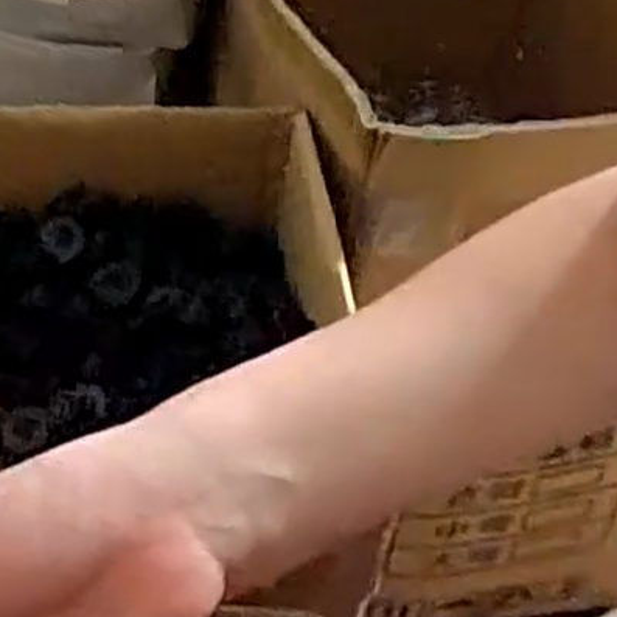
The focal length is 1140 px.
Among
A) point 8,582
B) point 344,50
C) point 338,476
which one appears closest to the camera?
point 8,582

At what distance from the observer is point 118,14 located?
2.249 feet

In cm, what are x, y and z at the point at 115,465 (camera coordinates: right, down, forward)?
(-5.4, 4.4, 31.9)

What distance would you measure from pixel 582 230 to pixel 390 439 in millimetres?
101

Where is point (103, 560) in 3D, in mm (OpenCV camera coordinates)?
(-55, 67, 306)

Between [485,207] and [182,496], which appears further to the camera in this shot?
[485,207]

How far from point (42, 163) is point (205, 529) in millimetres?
320

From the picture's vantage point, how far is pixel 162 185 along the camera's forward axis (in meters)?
0.60

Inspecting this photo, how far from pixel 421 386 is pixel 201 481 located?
0.07 metres

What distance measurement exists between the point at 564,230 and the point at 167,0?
1.244 feet

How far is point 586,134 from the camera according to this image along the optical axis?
0.55 meters

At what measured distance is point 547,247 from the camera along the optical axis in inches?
14.99

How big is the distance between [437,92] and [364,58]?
0.09 metres

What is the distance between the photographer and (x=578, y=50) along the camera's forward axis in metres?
1.16

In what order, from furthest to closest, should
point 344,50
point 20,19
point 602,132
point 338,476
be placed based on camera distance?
1. point 344,50
2. point 20,19
3. point 602,132
4. point 338,476

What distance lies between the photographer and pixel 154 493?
12.51 inches

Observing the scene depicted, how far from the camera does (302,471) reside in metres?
0.33

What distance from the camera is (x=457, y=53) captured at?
1150mm

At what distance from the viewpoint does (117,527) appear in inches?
12.20

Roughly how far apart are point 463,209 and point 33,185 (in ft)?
0.74

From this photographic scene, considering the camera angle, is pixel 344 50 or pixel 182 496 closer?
pixel 182 496

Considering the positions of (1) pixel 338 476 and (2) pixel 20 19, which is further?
(2) pixel 20 19

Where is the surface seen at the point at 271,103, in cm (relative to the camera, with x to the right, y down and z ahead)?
(-2.0, -10.9, 60.2)
